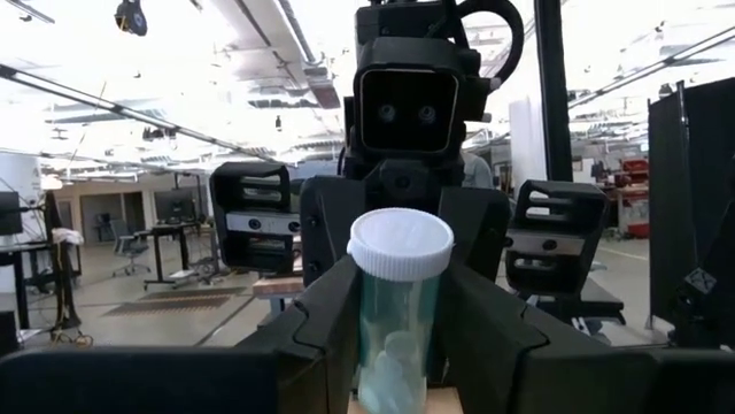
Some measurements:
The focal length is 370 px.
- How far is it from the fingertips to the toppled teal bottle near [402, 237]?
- 24 mm
